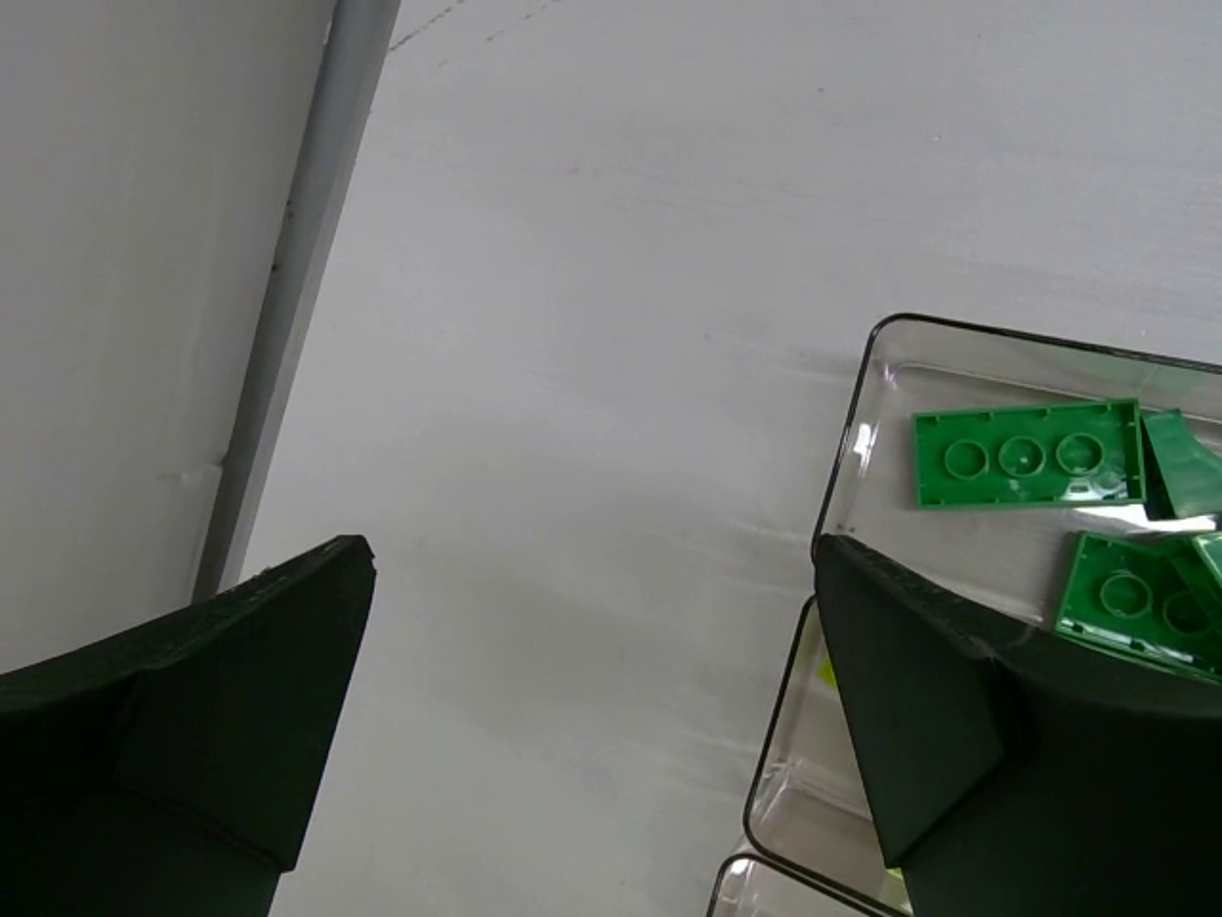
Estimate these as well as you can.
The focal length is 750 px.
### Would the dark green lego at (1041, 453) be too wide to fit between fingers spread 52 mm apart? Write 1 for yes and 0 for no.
0

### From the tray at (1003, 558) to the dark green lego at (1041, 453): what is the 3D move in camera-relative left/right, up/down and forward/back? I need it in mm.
right: 7 mm, up: 34 mm, back: 10 mm

